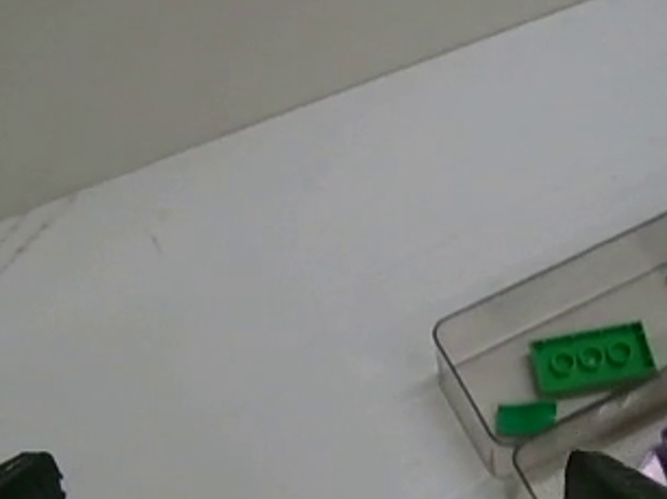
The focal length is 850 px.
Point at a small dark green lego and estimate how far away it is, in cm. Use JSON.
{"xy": [576, 363], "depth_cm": 47.9}
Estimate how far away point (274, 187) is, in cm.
56.7
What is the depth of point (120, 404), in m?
0.520
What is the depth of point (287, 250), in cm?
54.6
